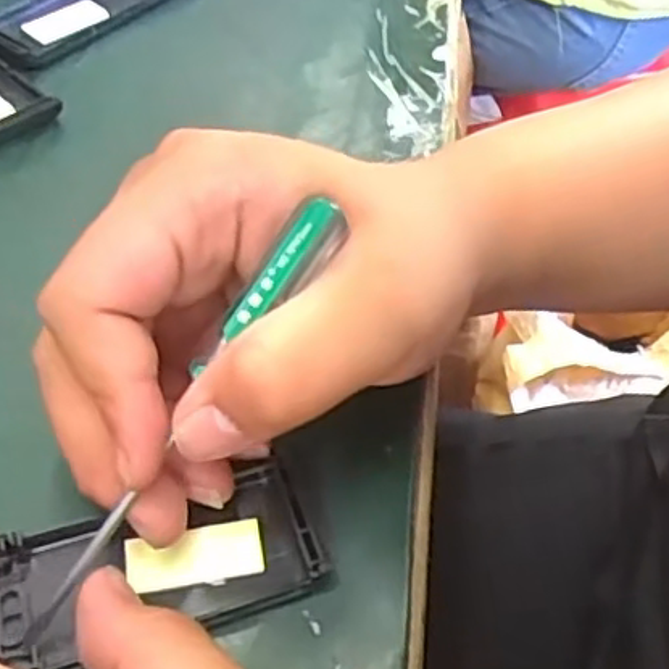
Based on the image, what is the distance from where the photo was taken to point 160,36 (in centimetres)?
40.2

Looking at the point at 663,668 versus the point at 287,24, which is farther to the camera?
the point at 287,24

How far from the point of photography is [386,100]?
37.2cm

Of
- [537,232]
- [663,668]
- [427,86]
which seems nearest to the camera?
[537,232]

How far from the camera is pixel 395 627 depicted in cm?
23.4

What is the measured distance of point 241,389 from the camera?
0.201 meters

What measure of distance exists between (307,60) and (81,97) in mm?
97

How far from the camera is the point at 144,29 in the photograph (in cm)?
40.5

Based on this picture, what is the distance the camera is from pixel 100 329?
0.684 feet

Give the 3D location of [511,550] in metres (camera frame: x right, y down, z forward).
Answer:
(0.080, 0.097, 0.403)

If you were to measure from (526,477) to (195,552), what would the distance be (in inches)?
8.46

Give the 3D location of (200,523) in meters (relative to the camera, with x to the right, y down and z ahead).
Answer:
(-0.036, 0.051, 0.248)

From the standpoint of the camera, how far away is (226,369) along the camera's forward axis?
204 mm

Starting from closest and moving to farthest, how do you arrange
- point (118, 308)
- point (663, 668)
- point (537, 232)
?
point (118, 308) → point (537, 232) → point (663, 668)

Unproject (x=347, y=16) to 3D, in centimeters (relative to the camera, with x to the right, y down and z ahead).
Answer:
(0.6, -14.9, 41.9)

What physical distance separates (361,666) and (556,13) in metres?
0.712

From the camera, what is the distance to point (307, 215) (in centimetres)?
21.2

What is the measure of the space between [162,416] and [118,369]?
16 millimetres

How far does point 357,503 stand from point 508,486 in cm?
18.5

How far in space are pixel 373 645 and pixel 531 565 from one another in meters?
0.185

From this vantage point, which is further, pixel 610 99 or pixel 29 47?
pixel 29 47

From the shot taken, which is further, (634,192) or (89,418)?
(634,192)

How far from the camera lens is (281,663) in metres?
0.228
